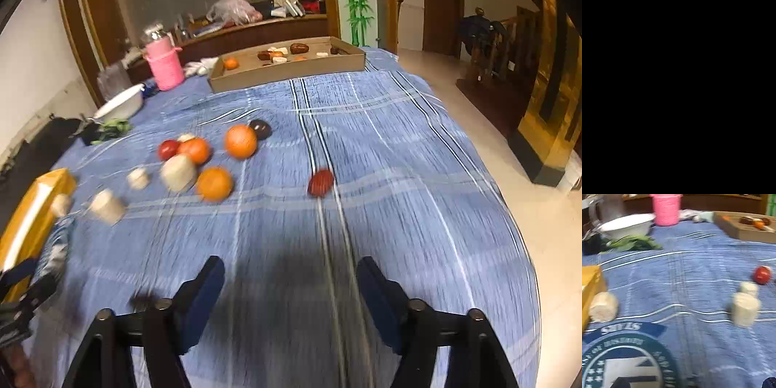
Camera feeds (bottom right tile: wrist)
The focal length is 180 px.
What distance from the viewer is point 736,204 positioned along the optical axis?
0.86 meters

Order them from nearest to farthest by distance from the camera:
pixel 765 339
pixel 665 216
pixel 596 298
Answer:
pixel 765 339
pixel 596 298
pixel 665 216

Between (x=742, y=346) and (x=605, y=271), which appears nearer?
(x=742, y=346)

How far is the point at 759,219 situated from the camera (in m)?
0.55

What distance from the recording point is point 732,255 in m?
0.33

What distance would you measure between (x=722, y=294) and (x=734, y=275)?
0.06 m

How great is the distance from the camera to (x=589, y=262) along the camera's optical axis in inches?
13.40

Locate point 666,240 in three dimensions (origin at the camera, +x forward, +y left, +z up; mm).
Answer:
(423, 33, 126)

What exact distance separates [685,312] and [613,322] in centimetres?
9.0

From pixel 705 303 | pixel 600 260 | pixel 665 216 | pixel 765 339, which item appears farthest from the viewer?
pixel 665 216

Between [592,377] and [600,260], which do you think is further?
[600,260]

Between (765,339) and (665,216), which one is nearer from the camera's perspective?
(765,339)

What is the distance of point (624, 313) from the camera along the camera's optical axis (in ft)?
0.72

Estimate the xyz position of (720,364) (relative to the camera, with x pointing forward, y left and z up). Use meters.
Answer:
(0.146, -0.038, -0.066)

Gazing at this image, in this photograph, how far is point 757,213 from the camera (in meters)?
0.89

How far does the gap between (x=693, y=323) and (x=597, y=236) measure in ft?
1.07

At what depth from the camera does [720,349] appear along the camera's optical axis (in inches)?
6.29

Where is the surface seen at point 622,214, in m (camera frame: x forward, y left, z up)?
(0.506, 0.181, 0.250)

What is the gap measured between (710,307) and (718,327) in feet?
0.12

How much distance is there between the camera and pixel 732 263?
30.0 cm

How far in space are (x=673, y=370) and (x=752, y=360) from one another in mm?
79

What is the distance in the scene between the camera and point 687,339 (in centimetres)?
17.7

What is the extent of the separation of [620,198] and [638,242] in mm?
256
